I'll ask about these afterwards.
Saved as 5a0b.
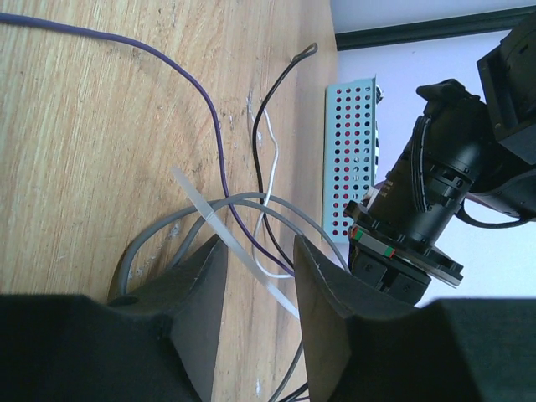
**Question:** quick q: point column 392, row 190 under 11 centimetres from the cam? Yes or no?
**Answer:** No.

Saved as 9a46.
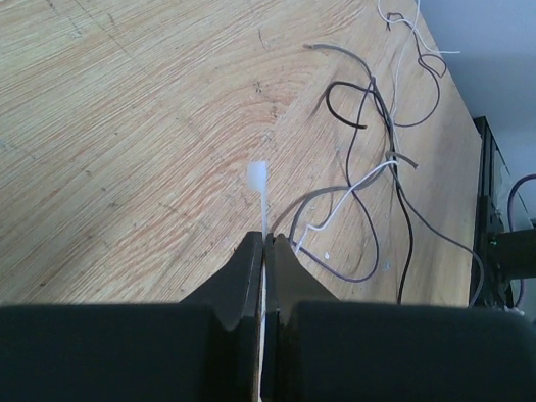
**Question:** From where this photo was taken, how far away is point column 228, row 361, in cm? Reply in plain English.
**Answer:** Roughly 4.8 centimetres from the viewpoint.

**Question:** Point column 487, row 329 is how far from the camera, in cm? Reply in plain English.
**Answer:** The depth is 3.3 centimetres.

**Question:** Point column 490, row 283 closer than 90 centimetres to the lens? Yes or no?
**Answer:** Yes.

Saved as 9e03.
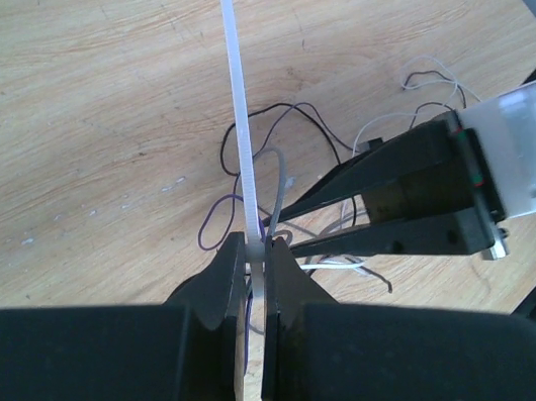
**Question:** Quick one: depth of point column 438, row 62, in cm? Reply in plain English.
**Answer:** The depth is 51.6 centimetres.

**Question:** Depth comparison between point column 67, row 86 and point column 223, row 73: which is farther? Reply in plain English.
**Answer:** Point column 223, row 73, it's more distant.

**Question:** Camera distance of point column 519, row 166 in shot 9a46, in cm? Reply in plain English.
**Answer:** Depth: 77.8 centimetres.

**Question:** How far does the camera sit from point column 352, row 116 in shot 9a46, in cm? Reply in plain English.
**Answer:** I'd say 35.9 centimetres.

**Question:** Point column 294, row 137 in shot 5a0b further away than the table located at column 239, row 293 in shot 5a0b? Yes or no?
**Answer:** Yes.

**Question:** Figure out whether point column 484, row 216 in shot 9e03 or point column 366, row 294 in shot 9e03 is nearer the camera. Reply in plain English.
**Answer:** point column 484, row 216 in shot 9e03

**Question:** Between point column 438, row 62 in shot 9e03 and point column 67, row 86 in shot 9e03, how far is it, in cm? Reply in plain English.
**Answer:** approx 44.2 centimetres

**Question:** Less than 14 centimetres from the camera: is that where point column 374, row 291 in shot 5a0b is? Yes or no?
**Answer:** Yes.

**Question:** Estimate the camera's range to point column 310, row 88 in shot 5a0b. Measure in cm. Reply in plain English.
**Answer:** 44.0 centimetres, roughly.

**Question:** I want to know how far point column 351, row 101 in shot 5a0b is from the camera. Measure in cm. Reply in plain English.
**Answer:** About 54.8 centimetres.

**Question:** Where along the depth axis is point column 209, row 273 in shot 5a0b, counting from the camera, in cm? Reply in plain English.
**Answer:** Maybe 9.9 centimetres.

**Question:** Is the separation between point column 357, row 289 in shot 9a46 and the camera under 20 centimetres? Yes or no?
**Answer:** No.

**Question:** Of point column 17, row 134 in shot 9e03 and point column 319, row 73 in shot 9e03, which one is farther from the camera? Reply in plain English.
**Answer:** Probably point column 319, row 73 in shot 9e03.

